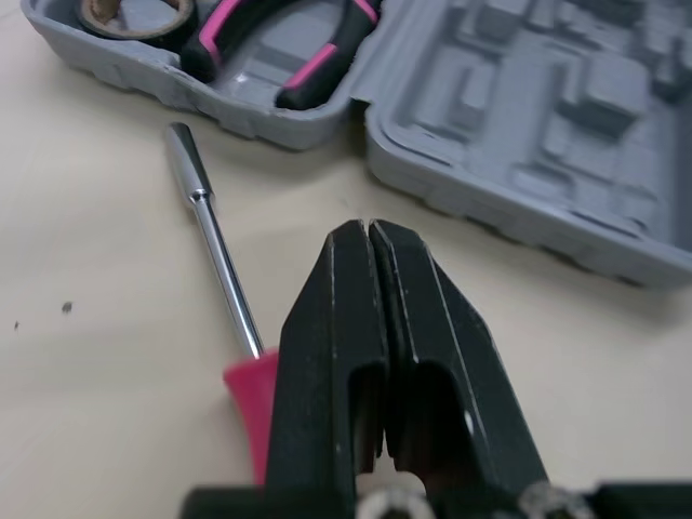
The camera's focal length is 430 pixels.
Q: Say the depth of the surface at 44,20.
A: About 151mm
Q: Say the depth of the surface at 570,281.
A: About 146mm
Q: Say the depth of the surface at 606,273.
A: About 144mm
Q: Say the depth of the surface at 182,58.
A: About 156mm
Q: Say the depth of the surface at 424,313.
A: About 63mm
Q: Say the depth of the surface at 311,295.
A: About 68mm
